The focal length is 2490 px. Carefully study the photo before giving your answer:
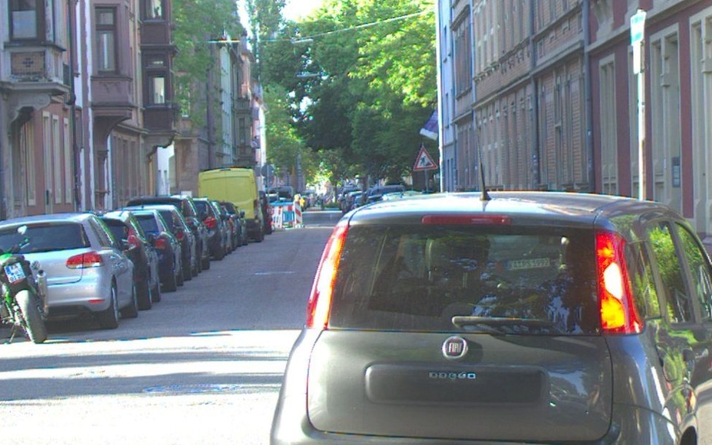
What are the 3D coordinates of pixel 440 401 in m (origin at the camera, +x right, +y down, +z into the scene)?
(0.32, 0.67, 9.34)

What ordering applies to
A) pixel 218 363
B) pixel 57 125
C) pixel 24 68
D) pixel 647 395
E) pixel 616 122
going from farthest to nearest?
pixel 57 125 > pixel 24 68 > pixel 616 122 > pixel 218 363 > pixel 647 395

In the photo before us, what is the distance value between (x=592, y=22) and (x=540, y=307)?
42.5m

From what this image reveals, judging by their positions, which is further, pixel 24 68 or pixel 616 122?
pixel 24 68

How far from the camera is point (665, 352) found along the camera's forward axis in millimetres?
9265

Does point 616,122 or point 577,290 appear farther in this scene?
point 616,122

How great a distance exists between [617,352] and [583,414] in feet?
0.86

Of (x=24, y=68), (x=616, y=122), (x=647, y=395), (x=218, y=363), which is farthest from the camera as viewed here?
(x=24, y=68)

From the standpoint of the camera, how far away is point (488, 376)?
30.3ft

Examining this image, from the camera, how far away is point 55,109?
59.4 metres

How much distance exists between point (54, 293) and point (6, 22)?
954 inches

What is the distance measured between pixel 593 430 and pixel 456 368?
56 cm

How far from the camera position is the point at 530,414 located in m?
9.20

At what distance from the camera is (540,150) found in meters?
67.6

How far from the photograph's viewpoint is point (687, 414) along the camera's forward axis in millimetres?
9170

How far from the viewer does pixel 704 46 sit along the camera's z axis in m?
35.4

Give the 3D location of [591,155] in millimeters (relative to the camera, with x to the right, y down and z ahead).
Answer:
(4981, -1388, 52511)

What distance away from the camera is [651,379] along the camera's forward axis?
365 inches

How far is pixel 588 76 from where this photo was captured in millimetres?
51816

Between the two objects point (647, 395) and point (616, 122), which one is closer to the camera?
point (647, 395)

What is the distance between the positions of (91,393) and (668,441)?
1029 centimetres

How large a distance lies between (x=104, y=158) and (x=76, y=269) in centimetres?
4101

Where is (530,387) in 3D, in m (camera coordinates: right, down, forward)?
(0.65, 0.60, 9.20)
